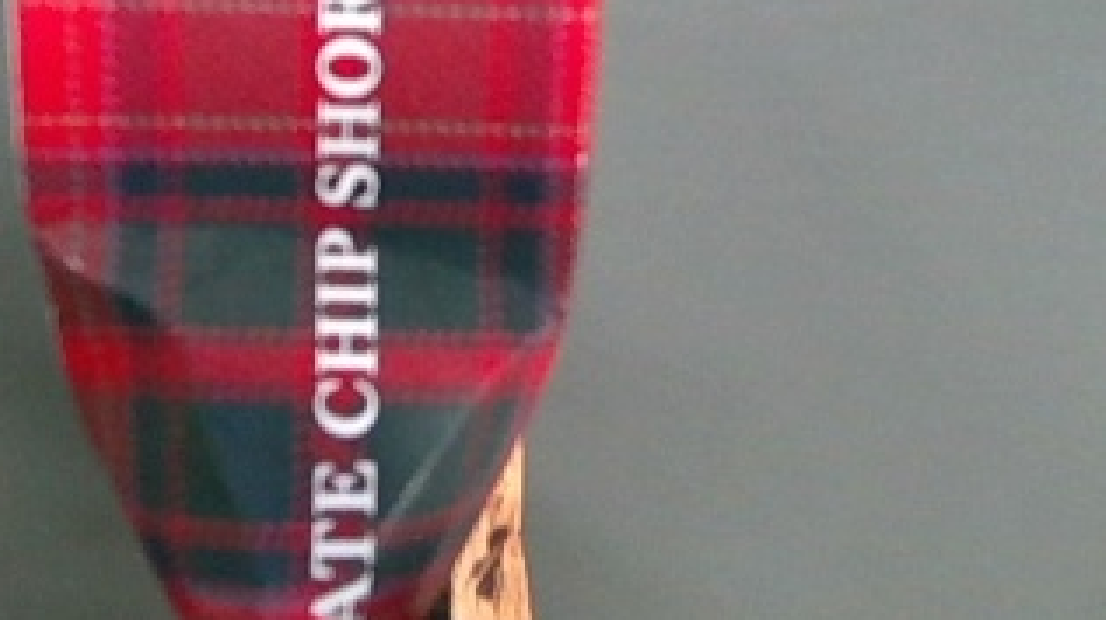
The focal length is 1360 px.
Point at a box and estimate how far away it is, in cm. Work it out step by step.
Position in the image: (316, 36)
Edges: (29, 209), (581, 187)
Size in pixels = sqrt((581 - 29)^2 + (209 - 187)^2) = 552 px
True size: about 3.9 cm
Distance from the camera = focal length * true size / size in pixels = 1360 * 3.9 / 552 = 9.6 cm
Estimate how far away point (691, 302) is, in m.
0.243
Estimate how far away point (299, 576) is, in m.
0.098
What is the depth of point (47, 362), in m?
0.231
